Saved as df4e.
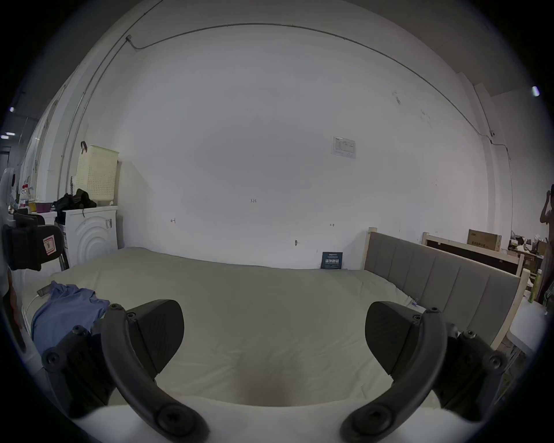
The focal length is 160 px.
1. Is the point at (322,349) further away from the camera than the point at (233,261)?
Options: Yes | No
No
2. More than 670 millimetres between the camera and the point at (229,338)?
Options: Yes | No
No
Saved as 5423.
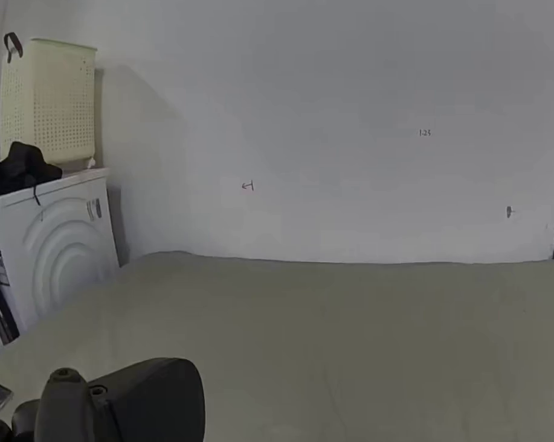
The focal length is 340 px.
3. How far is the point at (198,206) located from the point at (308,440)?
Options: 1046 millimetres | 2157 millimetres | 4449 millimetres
1046 millimetres
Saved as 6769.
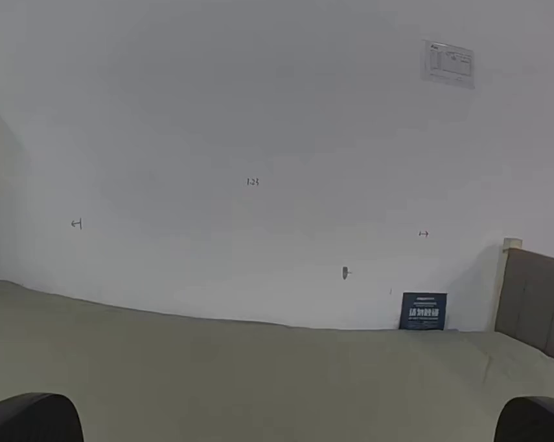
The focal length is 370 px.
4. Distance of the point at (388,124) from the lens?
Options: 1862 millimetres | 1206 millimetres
1206 millimetres
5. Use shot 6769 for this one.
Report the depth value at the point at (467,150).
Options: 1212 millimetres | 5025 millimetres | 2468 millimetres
1212 millimetres
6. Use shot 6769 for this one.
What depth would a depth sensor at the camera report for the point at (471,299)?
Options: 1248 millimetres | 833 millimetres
1248 millimetres
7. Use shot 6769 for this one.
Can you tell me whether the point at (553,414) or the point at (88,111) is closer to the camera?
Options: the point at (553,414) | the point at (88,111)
the point at (553,414)
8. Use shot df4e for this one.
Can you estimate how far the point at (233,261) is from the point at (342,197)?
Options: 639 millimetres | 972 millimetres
972 millimetres
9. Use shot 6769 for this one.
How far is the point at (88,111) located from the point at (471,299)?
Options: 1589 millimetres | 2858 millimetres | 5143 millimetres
1589 millimetres
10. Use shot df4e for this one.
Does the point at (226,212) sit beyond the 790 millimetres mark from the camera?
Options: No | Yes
Yes
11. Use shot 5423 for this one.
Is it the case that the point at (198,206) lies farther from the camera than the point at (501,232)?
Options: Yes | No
Yes
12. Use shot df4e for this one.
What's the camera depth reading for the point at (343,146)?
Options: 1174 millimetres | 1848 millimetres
1174 millimetres
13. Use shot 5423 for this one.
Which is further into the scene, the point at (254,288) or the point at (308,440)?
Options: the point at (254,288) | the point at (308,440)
the point at (254,288)
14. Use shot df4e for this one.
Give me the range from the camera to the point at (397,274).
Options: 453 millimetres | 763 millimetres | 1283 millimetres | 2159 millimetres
763 millimetres
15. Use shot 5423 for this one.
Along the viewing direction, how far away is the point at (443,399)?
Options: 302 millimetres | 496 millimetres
496 millimetres
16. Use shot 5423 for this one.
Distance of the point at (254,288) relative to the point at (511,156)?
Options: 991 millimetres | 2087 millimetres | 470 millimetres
991 millimetres
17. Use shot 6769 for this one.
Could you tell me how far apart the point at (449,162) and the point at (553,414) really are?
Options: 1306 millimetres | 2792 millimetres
1306 millimetres
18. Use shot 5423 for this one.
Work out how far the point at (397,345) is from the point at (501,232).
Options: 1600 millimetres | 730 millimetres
730 millimetres
